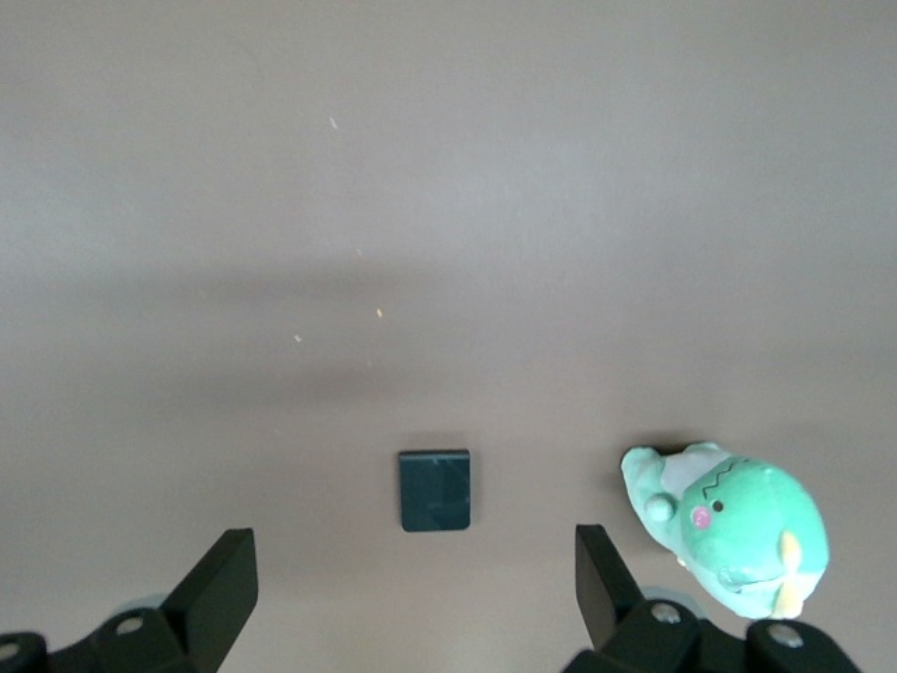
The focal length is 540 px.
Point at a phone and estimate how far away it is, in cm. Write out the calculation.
Pixel: (435, 490)
Endpoints: (433, 450), (436, 532)
Size in the image = sqrt((436 - 433)**2 + (532 - 450)**2) = 82 px
Actual size ~ 8.7 cm
Depth = focal length * actual size / size in the image = 540 * 8.7 / 82 = 57.3 cm
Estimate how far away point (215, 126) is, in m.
0.48
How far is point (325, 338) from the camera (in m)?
0.52
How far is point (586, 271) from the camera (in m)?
0.52
